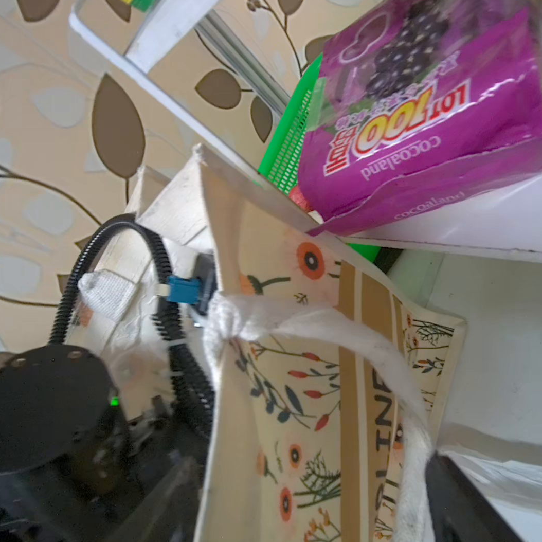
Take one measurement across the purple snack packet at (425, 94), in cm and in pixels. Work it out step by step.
Real span ≈ 13.1 cm
Edge pixels: (307, 129), (538, 62)
Span in the image = √((538 - 307)² + (129 - 62)²) = 241 px
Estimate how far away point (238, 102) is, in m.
0.725
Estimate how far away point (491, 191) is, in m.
0.198
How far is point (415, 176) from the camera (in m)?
0.170
